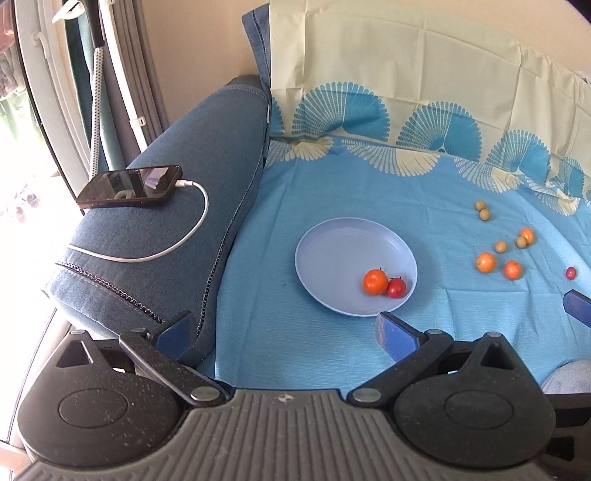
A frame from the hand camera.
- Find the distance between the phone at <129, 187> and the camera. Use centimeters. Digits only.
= 31.8
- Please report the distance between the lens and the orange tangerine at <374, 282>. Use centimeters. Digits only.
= 38.2
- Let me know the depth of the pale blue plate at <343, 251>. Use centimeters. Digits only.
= 45.1
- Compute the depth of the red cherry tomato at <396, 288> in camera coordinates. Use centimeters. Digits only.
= 37.8
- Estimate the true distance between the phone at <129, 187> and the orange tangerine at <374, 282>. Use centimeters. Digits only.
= 36.7
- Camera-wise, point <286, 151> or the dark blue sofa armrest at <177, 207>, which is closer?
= dark blue sofa armrest at <177, 207>
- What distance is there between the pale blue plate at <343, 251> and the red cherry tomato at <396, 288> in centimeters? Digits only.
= 11.3
